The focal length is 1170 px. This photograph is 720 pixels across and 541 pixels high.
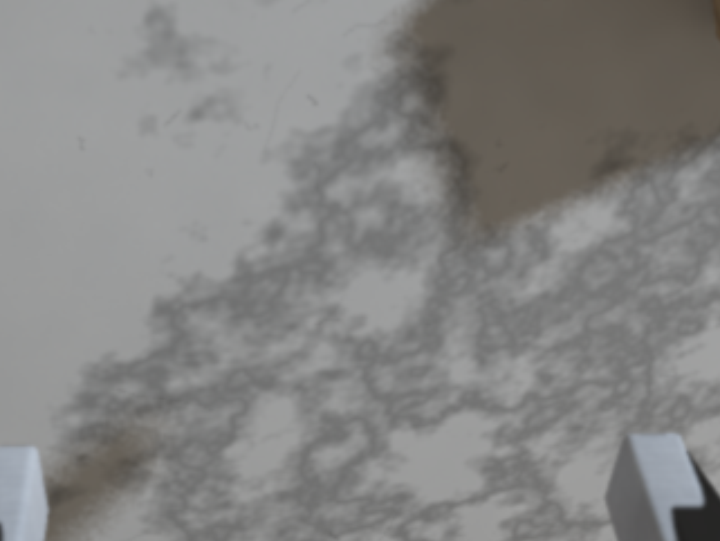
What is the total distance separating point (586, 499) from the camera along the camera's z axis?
24.0 cm

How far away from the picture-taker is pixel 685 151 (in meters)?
0.179

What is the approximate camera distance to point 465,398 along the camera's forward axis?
0.207 m

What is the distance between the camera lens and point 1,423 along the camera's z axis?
18.2cm

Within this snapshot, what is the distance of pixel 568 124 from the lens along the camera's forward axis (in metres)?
0.170

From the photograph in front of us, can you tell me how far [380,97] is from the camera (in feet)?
0.518

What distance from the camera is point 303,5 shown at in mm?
145
